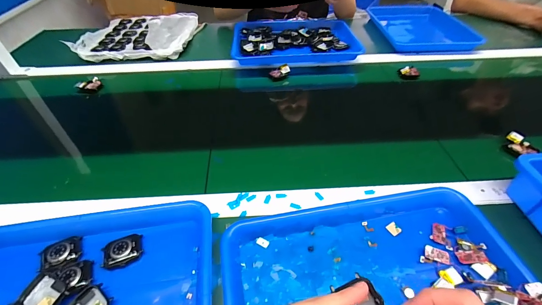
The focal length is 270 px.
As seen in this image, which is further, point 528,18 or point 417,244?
point 528,18

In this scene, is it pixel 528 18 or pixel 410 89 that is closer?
pixel 528 18

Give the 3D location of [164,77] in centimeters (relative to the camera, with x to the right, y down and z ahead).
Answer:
(-26.5, -18.7, 66.6)

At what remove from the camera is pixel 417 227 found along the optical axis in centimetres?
35.6

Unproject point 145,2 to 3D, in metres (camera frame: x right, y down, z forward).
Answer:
(-0.764, -0.912, 1.627)

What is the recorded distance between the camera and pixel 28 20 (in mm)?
1335

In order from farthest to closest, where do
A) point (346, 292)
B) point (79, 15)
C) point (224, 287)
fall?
point (79, 15)
point (224, 287)
point (346, 292)

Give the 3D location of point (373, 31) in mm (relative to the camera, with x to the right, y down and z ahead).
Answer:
(339, -401, 888)

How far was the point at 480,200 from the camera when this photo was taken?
397 mm

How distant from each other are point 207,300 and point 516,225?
421 millimetres

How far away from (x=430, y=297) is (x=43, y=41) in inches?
44.98

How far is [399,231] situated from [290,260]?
15.1 centimetres

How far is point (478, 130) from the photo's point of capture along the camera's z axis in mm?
1179

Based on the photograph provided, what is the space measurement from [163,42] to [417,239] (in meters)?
0.741

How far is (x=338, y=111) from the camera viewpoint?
1.567m

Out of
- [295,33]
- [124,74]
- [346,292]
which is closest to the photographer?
[346,292]

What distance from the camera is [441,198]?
0.367 metres

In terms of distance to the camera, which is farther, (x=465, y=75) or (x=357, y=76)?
(x=465, y=75)

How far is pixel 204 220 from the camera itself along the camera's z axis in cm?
34.4

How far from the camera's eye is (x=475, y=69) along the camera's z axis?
3.796 feet

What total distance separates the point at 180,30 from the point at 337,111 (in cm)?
102.6

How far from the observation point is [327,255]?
1.084ft

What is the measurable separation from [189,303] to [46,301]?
0.499 ft
